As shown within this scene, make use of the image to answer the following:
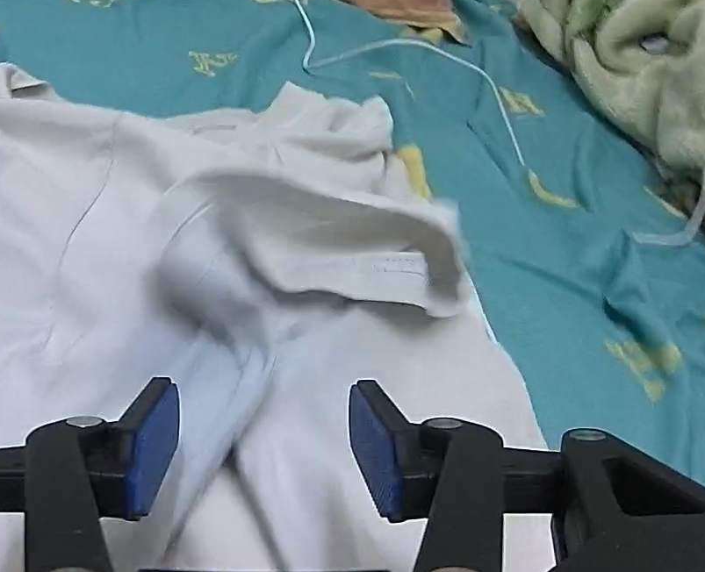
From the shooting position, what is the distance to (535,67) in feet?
2.526

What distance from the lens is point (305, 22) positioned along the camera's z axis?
0.653 m

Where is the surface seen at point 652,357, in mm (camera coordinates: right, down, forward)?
(178, 44, 358)

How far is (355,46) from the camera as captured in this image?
25.66 inches

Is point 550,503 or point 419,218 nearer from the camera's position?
point 550,503

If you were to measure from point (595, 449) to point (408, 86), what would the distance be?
0.562m

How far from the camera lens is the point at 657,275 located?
457 millimetres

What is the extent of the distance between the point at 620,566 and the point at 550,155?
0.559m

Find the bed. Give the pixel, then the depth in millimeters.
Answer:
(119, 22), 555 millimeters

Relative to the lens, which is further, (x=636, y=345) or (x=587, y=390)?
(x=636, y=345)

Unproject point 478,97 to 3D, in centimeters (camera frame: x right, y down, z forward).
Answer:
(13.3, -19.1, 65.2)

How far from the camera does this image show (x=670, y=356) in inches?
13.71

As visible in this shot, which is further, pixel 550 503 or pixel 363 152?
pixel 363 152

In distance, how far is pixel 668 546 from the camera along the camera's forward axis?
6.8 centimetres

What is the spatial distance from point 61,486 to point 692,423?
33.0 cm

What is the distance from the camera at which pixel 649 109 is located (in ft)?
2.069

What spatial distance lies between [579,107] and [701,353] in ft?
1.302

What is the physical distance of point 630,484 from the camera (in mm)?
87
